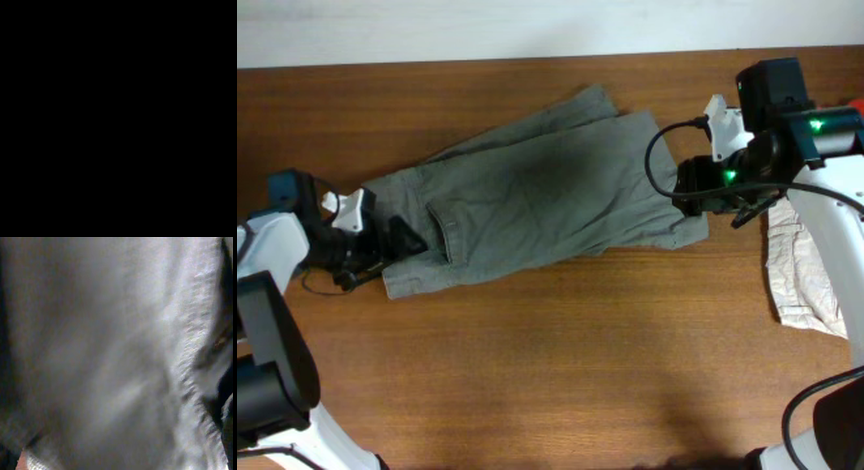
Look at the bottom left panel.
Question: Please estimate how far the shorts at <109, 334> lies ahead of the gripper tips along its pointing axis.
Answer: 0.8 inches

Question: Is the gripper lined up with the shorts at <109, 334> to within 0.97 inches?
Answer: no

